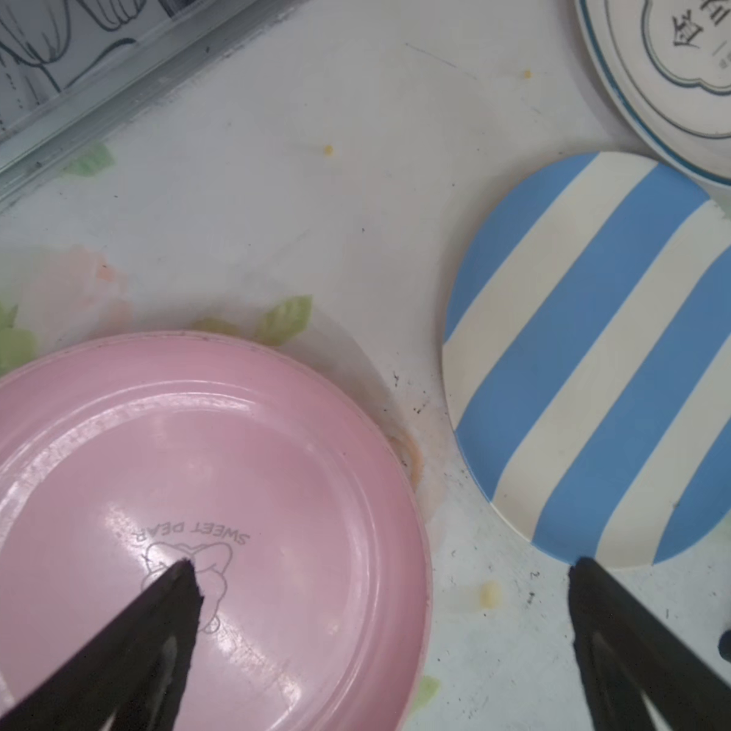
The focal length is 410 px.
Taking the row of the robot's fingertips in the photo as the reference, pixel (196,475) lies above it.
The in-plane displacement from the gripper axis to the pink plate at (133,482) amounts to 10.6 cm left and 3.3 cm down.
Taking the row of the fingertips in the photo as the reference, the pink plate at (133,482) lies above it.
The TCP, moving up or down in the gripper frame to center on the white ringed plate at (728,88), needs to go 11.0 cm up.
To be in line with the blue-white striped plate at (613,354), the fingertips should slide 12.1 cm right.
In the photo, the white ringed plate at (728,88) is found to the right of the gripper.
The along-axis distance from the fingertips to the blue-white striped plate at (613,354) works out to 13.4 cm.
